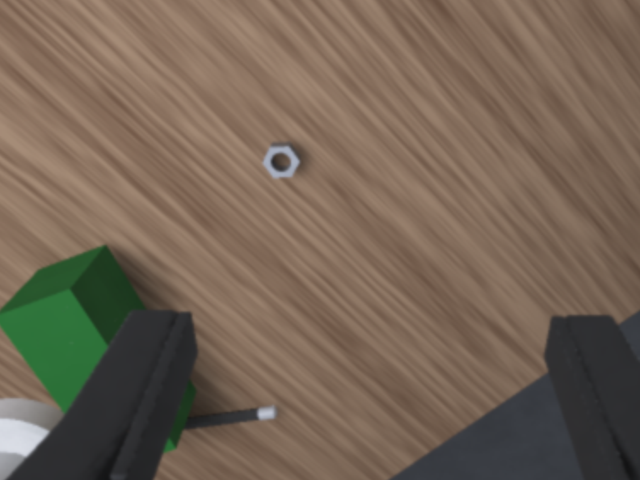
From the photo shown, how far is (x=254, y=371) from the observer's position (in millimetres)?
381

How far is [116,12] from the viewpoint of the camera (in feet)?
0.95

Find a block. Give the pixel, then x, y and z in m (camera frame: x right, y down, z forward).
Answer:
(75, 324), at (-0.117, 0.039, 0.315)

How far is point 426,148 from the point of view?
31.2 cm

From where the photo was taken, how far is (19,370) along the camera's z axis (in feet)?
1.28

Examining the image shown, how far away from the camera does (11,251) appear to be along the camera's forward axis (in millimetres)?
352

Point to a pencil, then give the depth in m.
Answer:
(230, 417), 0.390 m

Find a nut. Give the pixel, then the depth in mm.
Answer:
(274, 165), 316 mm
